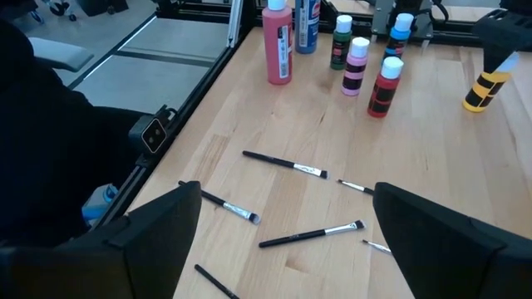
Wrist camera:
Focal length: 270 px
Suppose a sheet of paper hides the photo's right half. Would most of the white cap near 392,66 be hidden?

yes

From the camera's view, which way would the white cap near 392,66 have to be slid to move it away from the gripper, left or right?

right

